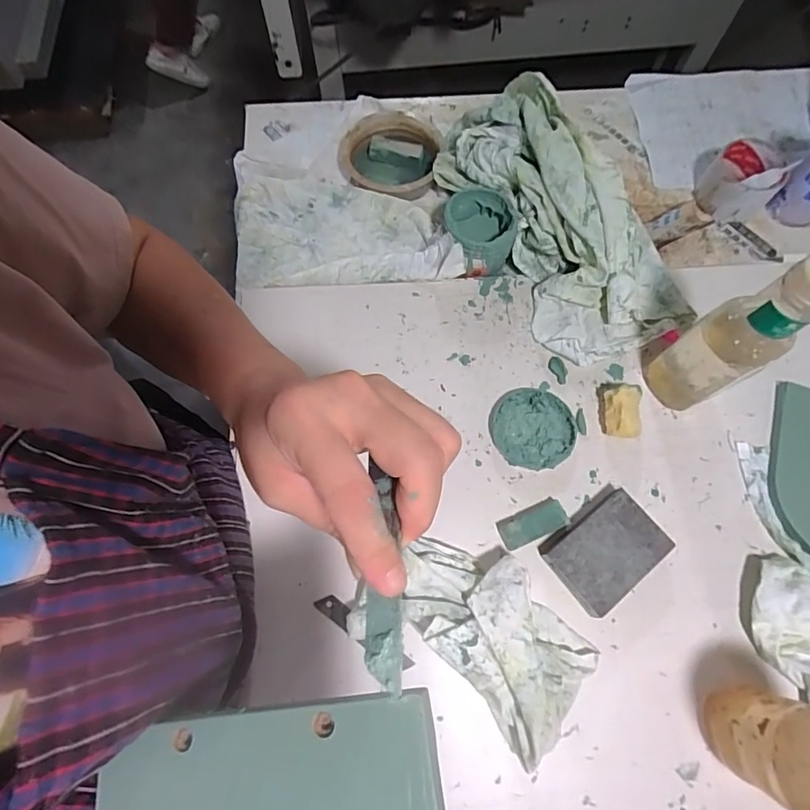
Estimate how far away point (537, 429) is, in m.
0.479
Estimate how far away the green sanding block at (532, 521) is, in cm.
45.3
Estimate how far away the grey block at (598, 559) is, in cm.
44.1
